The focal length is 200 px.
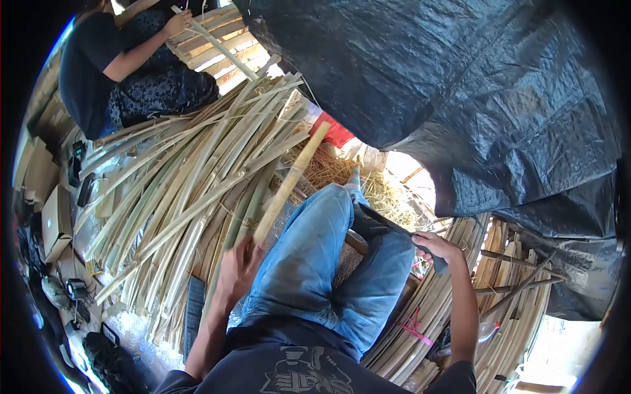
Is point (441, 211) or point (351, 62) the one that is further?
point (441, 211)

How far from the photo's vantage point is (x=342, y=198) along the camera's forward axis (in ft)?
1.940

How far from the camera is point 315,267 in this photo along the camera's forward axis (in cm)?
48.2

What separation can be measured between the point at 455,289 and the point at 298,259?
1.324 feet

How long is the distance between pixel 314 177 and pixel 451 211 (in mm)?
733

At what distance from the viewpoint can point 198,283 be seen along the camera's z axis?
0.450 m

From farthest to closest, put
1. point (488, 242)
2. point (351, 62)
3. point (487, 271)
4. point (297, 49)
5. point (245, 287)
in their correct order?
point (488, 242), point (487, 271), point (297, 49), point (351, 62), point (245, 287)

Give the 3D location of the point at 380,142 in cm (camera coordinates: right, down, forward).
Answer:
(24.4, -25.1, 78.5)

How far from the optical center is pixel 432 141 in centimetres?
60.7

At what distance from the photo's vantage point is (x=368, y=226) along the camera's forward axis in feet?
2.417

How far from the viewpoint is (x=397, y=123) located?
617 mm

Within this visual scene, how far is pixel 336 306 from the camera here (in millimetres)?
481

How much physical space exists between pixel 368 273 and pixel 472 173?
549mm

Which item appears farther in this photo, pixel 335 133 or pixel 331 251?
pixel 335 133

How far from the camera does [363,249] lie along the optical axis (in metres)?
0.661

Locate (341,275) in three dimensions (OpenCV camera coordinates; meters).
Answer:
(0.066, 0.236, 0.628)

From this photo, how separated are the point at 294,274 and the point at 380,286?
0.246m

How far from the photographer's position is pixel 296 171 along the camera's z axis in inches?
16.74

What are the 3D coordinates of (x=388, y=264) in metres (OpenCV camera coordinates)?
(0.203, 0.184, 0.562)

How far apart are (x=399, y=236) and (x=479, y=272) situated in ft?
1.866

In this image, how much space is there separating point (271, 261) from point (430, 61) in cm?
68.5

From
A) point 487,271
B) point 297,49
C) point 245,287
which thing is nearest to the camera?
point 245,287

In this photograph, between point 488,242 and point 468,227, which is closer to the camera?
point 468,227
